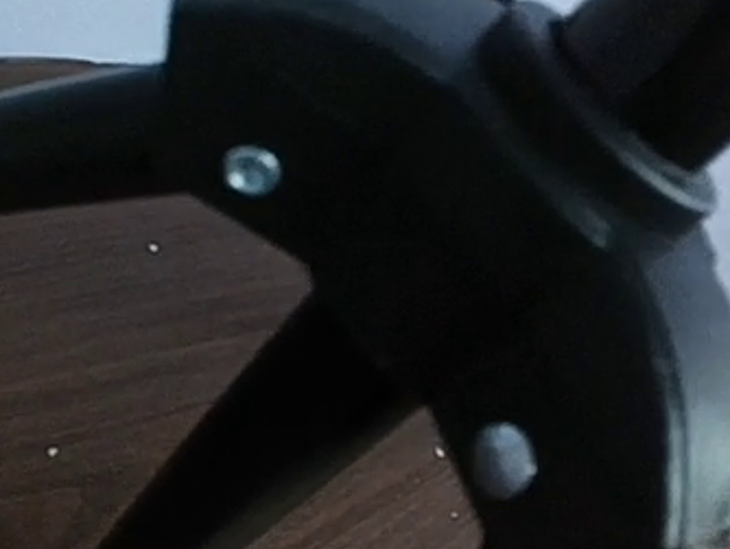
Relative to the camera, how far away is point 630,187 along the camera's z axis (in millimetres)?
55

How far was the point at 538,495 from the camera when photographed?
5.6 cm

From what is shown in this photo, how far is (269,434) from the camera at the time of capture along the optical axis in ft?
0.294

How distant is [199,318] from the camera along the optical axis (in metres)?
0.342

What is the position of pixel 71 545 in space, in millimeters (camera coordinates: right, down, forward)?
(-107, 95, 239)

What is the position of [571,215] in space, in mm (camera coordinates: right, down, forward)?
(16, -4, 54)

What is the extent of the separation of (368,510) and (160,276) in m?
0.146

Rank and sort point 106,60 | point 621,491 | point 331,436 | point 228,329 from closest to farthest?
1. point 621,491
2. point 331,436
3. point 228,329
4. point 106,60

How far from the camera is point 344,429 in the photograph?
0.085 metres

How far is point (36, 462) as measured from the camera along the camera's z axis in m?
0.251

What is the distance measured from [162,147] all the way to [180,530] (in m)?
0.067

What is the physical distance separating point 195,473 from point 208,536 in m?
0.012

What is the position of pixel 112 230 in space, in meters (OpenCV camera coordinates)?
(-0.122, -0.021, 0.342)

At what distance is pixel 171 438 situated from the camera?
29.3 centimetres

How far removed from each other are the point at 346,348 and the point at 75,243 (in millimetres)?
277

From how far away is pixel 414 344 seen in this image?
62mm

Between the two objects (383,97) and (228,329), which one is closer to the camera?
(383,97)

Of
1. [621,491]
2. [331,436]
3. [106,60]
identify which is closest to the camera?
[621,491]

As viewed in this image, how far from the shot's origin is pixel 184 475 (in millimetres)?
102

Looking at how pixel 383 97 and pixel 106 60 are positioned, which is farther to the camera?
pixel 106 60

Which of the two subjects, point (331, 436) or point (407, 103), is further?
point (331, 436)
